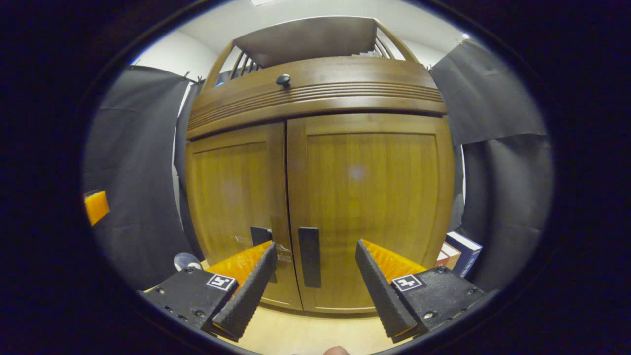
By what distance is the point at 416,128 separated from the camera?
199mm

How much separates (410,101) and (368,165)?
14.5 centimetres

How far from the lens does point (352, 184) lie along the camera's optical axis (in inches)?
9.04

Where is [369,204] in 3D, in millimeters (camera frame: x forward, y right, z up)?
(226, 80, -40)

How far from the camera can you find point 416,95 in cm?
18.9

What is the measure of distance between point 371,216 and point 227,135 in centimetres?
30.8

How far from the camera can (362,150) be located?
0.222m

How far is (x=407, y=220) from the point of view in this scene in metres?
0.214

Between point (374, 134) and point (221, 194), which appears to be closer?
point (374, 134)

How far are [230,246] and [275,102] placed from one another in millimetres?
348

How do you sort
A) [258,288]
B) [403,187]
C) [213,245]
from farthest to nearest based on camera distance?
[213,245]
[403,187]
[258,288]

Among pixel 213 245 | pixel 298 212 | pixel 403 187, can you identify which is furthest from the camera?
pixel 213 245

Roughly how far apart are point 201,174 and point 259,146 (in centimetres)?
16.8

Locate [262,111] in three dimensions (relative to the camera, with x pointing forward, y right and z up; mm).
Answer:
(240, -95, 140)

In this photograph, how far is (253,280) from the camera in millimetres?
81

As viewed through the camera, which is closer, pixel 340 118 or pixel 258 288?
pixel 258 288

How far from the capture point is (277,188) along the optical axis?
9.96 inches

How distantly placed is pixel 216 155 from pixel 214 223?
17.0 centimetres

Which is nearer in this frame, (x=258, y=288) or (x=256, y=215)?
(x=258, y=288)

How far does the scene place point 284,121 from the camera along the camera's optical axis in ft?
0.808

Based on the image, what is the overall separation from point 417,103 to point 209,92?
453mm

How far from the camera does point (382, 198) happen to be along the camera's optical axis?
221 mm

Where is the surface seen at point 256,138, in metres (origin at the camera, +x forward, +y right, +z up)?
(0.254, -0.106, 0.086)
